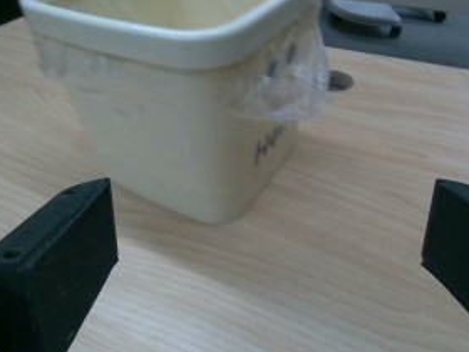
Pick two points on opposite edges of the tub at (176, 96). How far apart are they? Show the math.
True span ≈ 17.8 cm
Edges: (69, 96), (327, 96)
Apparent span = 327 - 69 = 258 px
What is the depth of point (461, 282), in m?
0.08
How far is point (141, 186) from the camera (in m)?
0.28
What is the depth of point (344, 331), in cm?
21.2
